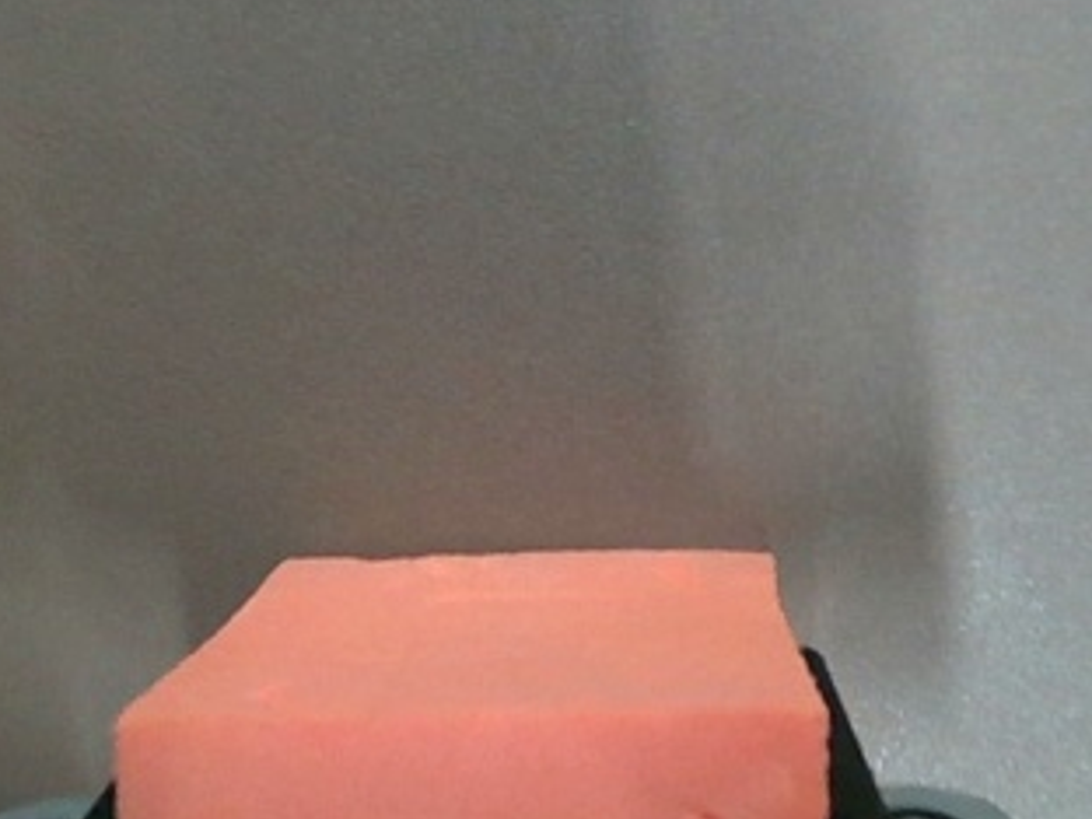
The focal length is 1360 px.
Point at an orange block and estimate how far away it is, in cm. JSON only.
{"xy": [481, 803], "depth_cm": 10.9}
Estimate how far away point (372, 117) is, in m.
0.177
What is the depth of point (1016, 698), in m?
0.170
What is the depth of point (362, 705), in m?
0.112
